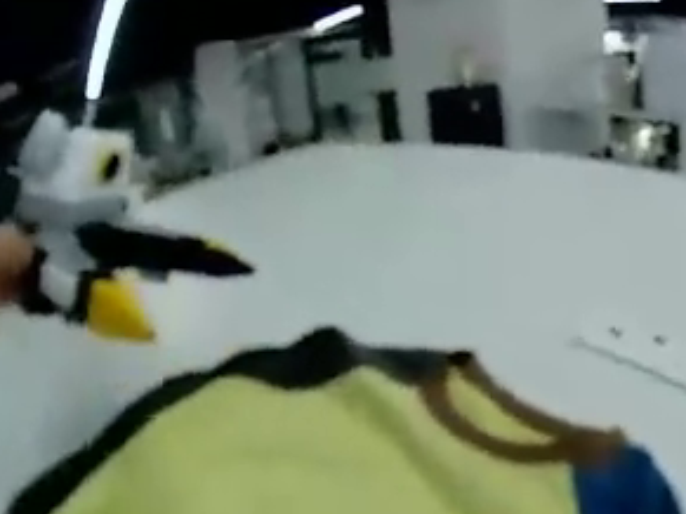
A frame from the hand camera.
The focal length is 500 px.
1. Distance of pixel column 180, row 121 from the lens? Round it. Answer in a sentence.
Seen from the camera, pixel column 180, row 121 lies at a depth of 585 centimeters.
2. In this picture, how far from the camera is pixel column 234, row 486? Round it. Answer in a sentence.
Pixel column 234, row 486 appears at a camera distance of 26 centimeters.
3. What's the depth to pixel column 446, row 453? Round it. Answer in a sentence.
Pixel column 446, row 453 has a depth from the camera of 24 centimeters.
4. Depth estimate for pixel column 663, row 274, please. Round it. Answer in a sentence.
From where the picture was taken, pixel column 663, row 274 is about 41 centimeters away.
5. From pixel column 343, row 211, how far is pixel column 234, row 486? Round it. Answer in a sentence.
The distance separating pixel column 343, row 211 and pixel column 234, row 486 is roughly 61 centimeters.
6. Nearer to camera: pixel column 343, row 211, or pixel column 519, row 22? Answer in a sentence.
Pixel column 343, row 211 and pixel column 519, row 22 differ in depth, and the closer of them is pixel column 343, row 211.
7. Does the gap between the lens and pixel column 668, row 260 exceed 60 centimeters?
no
